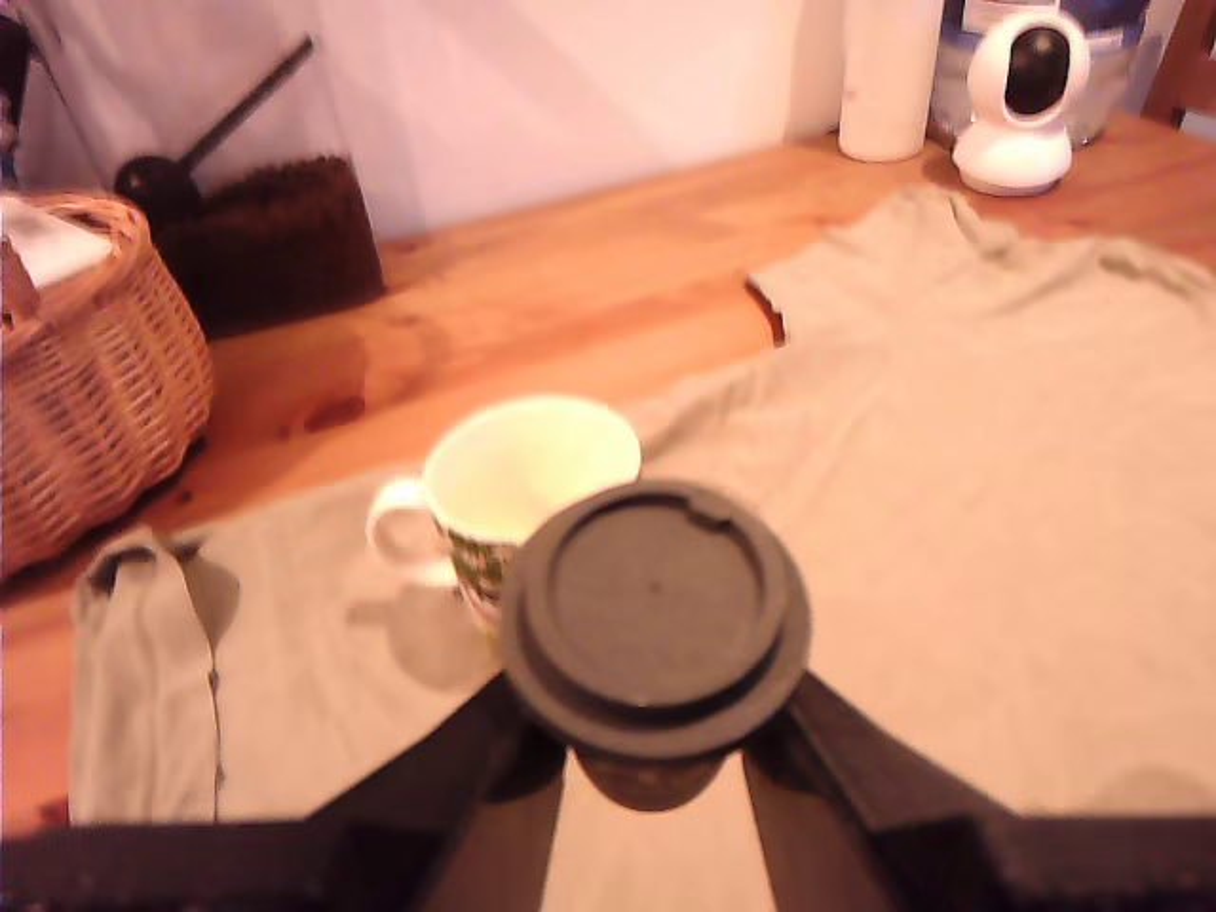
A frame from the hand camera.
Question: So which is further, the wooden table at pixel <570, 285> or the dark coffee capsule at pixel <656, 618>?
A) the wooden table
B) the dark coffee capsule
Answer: A)

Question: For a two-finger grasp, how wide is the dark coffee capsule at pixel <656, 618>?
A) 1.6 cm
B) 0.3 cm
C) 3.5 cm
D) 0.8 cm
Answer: C)

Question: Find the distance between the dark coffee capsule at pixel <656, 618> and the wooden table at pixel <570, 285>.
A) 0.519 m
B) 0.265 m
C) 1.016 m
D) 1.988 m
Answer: A)

